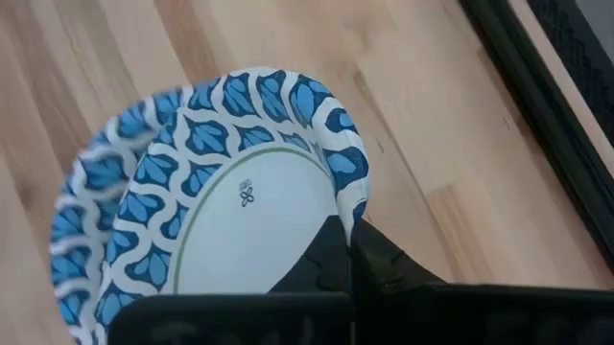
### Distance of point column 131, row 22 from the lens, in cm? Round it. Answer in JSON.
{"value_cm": 27}

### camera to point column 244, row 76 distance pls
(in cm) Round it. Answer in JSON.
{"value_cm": 15}

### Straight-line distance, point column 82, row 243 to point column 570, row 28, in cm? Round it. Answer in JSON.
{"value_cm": 70}

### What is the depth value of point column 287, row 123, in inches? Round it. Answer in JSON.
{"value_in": 6}

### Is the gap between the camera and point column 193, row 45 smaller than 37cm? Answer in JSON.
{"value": true}

